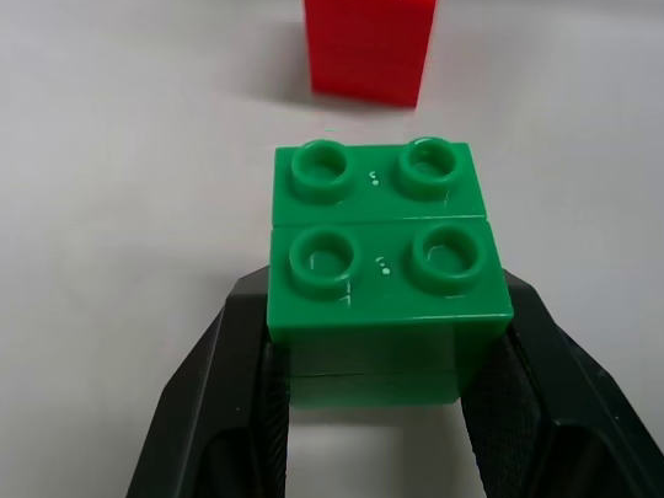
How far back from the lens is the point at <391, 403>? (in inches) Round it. 4 in
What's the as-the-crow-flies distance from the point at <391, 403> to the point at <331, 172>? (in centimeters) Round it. 5 cm
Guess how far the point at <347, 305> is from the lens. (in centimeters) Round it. 7 cm
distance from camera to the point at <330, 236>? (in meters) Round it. 0.07 m
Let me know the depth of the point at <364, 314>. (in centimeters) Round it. 7 cm
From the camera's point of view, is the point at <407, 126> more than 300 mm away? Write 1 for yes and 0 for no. 0
